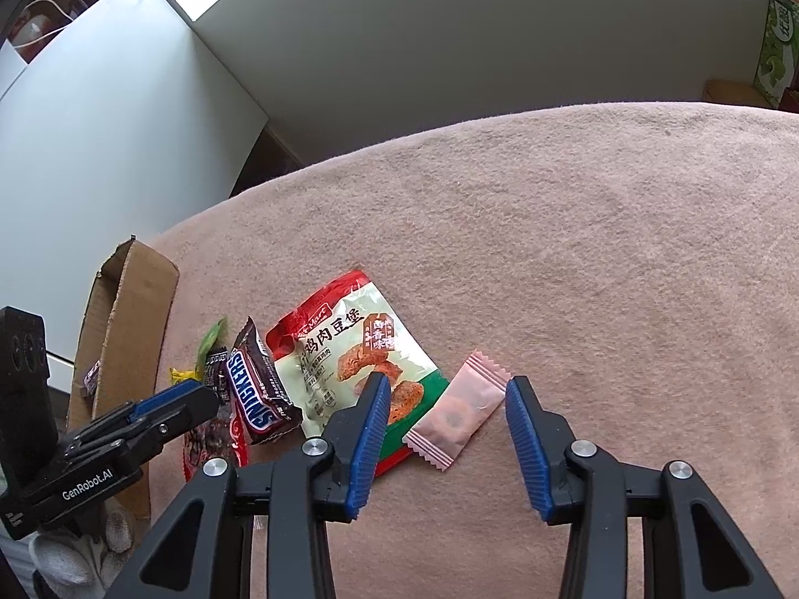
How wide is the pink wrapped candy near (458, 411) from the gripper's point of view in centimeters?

2.0 centimeters

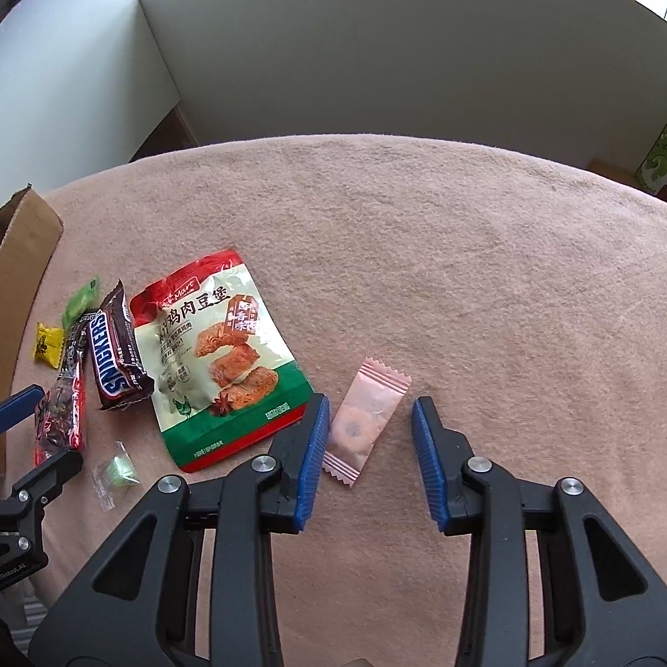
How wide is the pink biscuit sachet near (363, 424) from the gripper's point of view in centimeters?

2.0 centimeters

